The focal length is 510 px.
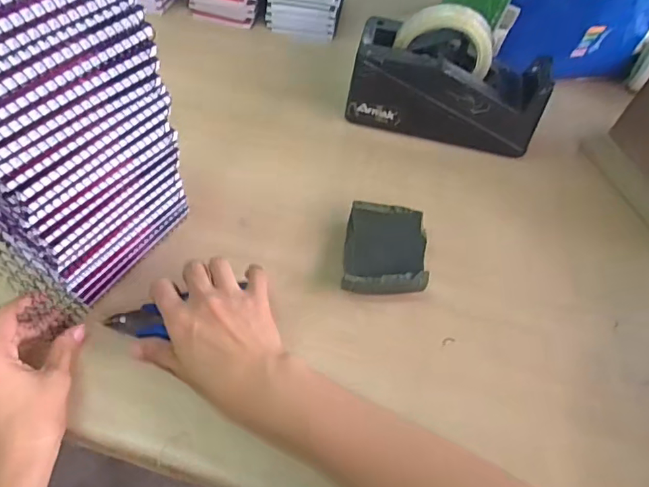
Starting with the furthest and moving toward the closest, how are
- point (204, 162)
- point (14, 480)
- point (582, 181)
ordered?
point (582, 181) → point (204, 162) → point (14, 480)

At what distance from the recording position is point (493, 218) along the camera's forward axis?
0.54m

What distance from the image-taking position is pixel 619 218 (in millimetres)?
546

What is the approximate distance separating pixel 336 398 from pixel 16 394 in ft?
0.71

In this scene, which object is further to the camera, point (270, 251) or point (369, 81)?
point (369, 81)

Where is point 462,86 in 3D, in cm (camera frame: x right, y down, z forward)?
(13.8, -15.9, 52.7)

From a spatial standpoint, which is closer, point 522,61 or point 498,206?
point 498,206

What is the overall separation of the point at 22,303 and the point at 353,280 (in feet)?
0.85

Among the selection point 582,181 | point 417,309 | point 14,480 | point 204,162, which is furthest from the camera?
point 582,181

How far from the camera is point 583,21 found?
57.7 cm

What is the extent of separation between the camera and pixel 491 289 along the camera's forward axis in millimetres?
482

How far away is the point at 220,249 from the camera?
18.46 inches

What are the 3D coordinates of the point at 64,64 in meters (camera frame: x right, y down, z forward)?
(-0.152, -0.105, 0.286)

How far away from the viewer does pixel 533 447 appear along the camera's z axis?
1.375ft

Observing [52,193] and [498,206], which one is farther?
[498,206]

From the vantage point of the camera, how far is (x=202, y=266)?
400 mm

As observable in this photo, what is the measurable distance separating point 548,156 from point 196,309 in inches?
17.33

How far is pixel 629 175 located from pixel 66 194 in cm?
56.0

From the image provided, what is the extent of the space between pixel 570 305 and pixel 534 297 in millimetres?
34

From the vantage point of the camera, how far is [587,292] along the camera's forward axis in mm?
498

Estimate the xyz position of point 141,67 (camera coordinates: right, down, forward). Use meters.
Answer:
(-0.121, -0.115, 0.325)

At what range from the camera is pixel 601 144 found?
604 millimetres

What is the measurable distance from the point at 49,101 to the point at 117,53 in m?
0.05
